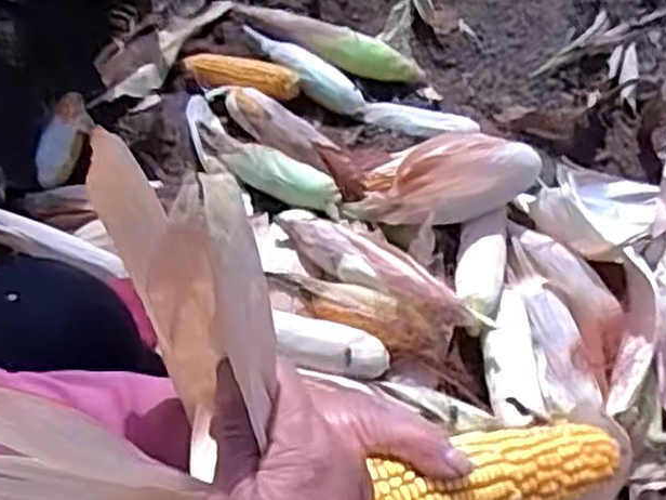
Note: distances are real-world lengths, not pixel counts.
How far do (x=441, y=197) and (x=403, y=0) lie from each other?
1.385ft

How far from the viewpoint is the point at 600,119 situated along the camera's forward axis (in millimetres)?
1263

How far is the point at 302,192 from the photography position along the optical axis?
106.4 cm

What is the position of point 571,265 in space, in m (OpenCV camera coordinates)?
(0.291, 0.019, 1.048)

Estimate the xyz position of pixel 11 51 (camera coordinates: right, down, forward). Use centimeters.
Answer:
(-44.4, -27.4, 120.8)

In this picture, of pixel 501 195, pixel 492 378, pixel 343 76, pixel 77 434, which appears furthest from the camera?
pixel 343 76

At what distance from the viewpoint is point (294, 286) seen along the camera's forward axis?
95.6cm

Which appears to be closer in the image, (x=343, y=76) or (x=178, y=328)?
(x=178, y=328)

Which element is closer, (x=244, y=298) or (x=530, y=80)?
(x=244, y=298)

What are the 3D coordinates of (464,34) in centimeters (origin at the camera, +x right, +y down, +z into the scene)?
(19.8, -32.4, 129.4)

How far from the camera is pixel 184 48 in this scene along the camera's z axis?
1.24 metres

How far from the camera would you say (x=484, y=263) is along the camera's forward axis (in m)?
1.00

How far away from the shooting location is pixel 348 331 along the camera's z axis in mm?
900

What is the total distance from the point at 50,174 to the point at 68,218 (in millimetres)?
102

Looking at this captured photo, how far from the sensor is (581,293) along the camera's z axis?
1033mm

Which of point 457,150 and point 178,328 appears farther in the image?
point 457,150

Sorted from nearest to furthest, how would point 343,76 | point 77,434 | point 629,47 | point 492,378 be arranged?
1. point 77,434
2. point 492,378
3. point 343,76
4. point 629,47

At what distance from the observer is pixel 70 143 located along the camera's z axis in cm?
114.4

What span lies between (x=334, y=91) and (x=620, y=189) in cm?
41.6

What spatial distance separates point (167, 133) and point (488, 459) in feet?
2.69

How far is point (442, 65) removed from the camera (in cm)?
125.1

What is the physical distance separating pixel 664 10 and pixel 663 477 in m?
0.85

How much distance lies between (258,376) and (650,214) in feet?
3.10
